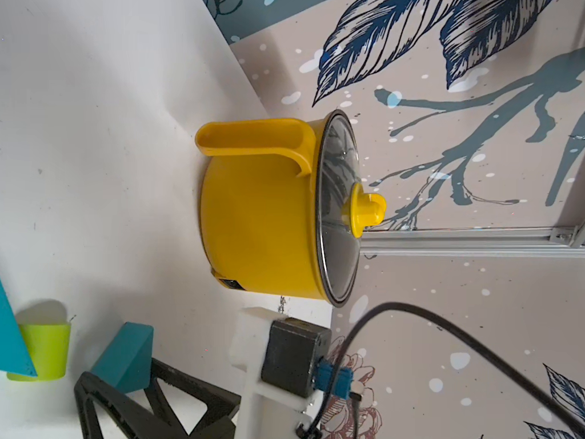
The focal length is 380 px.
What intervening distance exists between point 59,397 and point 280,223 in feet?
0.677

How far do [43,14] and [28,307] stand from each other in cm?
16.5

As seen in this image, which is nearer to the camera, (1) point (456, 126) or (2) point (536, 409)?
(1) point (456, 126)

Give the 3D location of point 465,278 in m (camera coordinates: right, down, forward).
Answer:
(0.333, 0.116, 0.859)

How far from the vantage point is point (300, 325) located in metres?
0.199

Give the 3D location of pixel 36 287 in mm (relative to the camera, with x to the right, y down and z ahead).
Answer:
(-152, 37, 201)

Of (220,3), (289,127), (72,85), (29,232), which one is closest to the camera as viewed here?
(29,232)

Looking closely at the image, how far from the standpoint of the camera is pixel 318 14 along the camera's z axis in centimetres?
45.6

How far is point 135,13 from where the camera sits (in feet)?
0.975

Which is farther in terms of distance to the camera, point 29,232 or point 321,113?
point 321,113

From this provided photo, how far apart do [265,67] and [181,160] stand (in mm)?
222

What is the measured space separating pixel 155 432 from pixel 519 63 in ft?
1.729

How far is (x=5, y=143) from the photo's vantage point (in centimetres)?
19.0

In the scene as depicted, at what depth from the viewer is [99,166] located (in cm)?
25.4

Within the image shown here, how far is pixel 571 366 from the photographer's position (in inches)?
28.95

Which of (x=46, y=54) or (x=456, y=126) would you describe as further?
(x=456, y=126)

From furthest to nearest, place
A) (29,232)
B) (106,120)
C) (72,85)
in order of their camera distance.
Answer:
(106,120) → (72,85) → (29,232)

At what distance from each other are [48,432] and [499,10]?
53.0 cm

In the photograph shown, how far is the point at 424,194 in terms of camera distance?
2.550 ft

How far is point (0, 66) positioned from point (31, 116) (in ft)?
0.089

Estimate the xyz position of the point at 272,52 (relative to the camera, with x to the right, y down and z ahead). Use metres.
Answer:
(-0.030, -0.189, 0.496)

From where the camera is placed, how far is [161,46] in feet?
1.071

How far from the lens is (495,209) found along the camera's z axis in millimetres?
800
